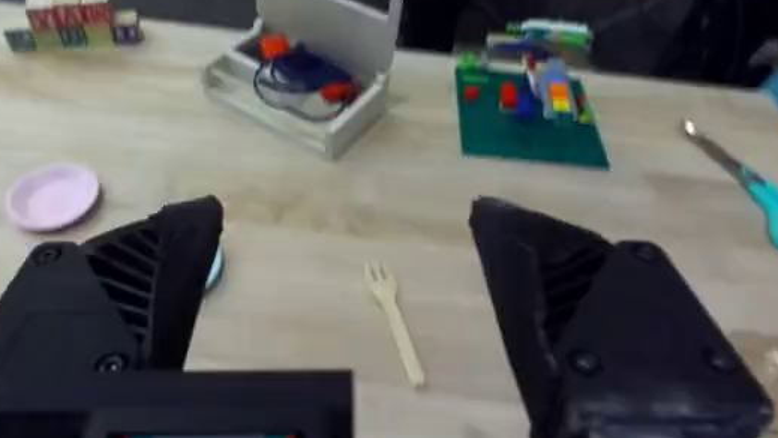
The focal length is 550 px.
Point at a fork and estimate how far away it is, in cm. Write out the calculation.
Position in the image: (383, 282)
Endpoints: (373, 262), (425, 383)
Size in pixels = sqrt((425 - 373)**2 + (383 - 262)**2) = 132 px
Physical size ~ 11.2 cm
Distance from the camera = focal length * physical size / size in pixels = 550 * 11.2 / 132 = 46.7 cm
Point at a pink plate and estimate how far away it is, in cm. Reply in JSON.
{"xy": [53, 197], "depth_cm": 51.5}
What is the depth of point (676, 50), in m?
2.392
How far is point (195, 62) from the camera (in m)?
0.679
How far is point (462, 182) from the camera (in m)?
0.572
